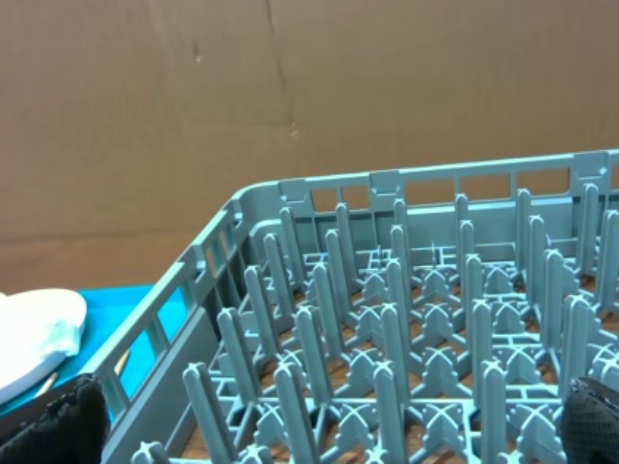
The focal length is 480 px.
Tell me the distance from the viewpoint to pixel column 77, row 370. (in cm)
43cm
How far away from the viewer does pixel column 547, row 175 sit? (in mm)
459mm
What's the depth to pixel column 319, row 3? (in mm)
539mm
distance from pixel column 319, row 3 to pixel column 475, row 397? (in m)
0.45m
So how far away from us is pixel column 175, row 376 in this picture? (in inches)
13in
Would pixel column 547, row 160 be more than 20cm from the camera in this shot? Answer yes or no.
Yes
